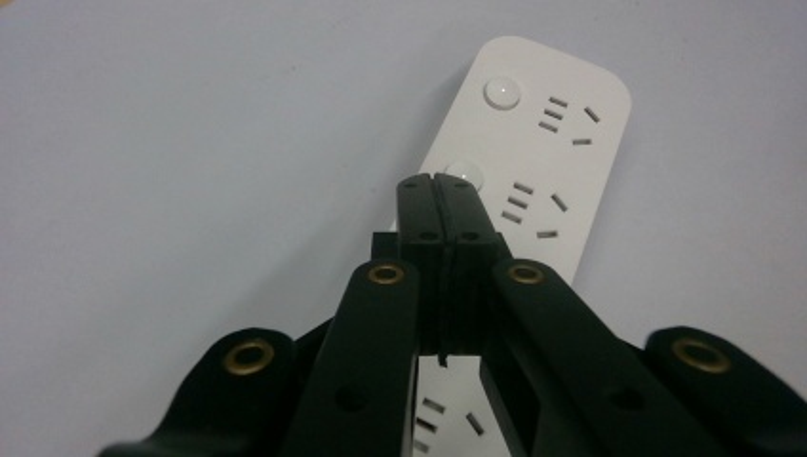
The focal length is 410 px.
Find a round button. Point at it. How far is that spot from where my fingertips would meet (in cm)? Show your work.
Where the fingertips would meet: at (440, 236), depth: about 11.2 cm
Round button: at (503, 92), depth: about 17.1 cm
Forward = object depth - fingertip depth = 17.1 - 11.2 = 5.9 cm
Right of the fingertips: about 3.1 cm
Down from the fingertips: about -5.9 cm
Total distance = sqrt(forward^2 + right^2 + down^2) = sqrt(5.9^2 + 3.1^2 + (-5.9)^2) = 8.9 cm
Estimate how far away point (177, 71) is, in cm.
21.2
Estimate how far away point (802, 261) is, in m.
0.183
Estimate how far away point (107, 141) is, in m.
0.199
